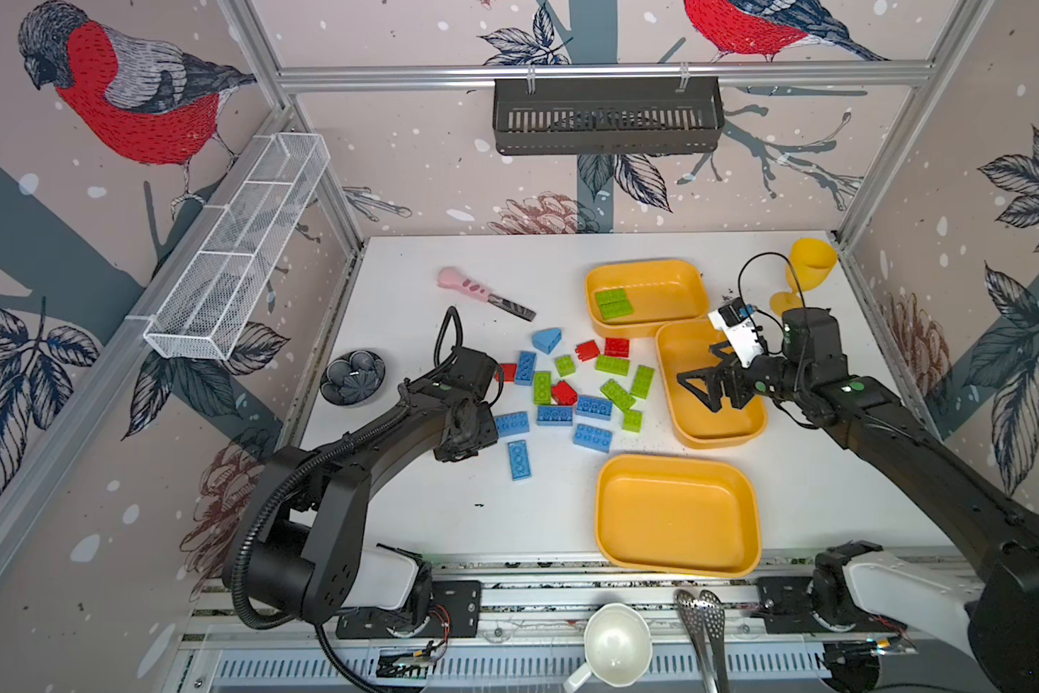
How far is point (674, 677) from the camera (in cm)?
69.9
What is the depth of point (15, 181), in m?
0.536
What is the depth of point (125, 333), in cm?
62.7
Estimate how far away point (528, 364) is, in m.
0.998
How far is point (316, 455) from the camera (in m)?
0.478
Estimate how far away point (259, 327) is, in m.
0.935
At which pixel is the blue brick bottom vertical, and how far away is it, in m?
(518, 454), 0.899 m
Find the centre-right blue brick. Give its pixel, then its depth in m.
(588, 406), 0.949 m
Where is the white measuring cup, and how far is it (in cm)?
(618, 644), 70.9 cm
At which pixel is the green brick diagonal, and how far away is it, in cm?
(613, 389), 98.2 cm
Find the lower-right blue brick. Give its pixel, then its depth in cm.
(588, 436), 91.0 cm
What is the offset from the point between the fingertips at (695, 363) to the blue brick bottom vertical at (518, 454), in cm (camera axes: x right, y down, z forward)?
-29.0, 17.0, 7.6
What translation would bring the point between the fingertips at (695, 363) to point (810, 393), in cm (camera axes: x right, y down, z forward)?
9.5, 0.6, -19.3
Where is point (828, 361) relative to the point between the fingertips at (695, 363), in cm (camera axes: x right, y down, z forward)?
12.3, -3.1, -18.2
